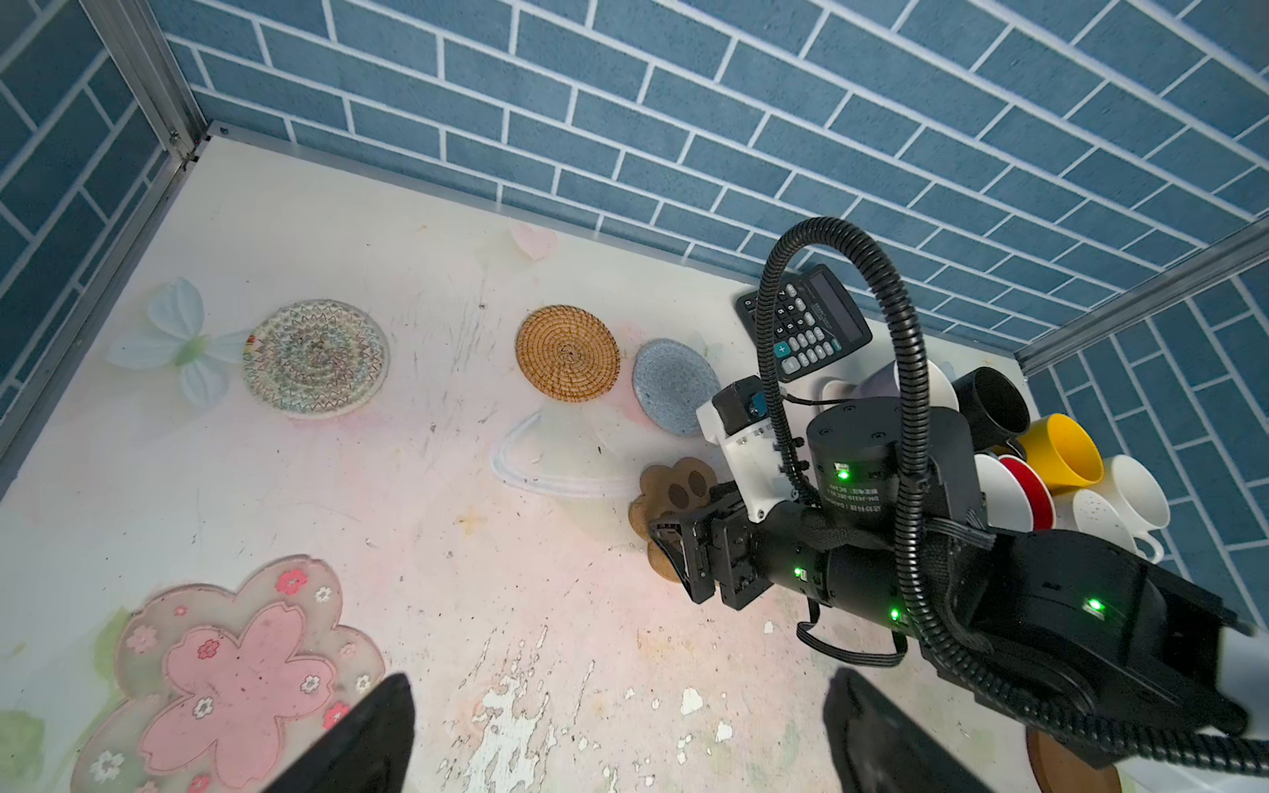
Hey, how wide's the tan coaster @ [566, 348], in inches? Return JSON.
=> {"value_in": 4}
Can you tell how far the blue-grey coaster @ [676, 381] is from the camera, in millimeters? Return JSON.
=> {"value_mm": 489}
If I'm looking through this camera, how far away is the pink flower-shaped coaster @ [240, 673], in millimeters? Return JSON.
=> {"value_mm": 286}
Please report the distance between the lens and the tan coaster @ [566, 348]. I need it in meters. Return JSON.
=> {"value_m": 0.46}
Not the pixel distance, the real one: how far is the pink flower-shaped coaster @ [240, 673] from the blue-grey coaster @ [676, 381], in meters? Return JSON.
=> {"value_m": 0.42}
